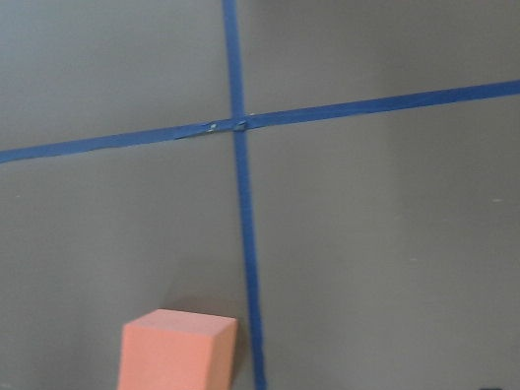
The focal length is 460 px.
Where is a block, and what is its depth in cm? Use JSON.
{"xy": [175, 354], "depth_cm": 29.2}
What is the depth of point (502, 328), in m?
0.330
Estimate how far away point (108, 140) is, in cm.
35.3
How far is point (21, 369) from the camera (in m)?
0.368
